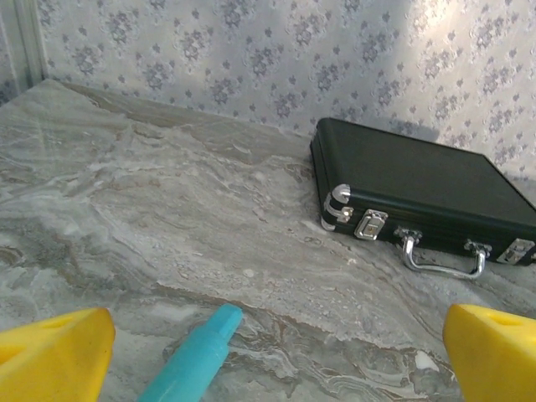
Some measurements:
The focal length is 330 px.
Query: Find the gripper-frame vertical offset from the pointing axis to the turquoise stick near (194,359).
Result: down 11.7 centimetres
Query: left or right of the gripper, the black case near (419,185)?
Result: right
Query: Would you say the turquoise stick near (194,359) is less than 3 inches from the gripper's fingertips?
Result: no
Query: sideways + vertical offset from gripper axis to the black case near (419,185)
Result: right 17.9 centimetres, down 8.7 centimetres
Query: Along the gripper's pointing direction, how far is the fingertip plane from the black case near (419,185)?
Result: approx. 31.2 centimetres
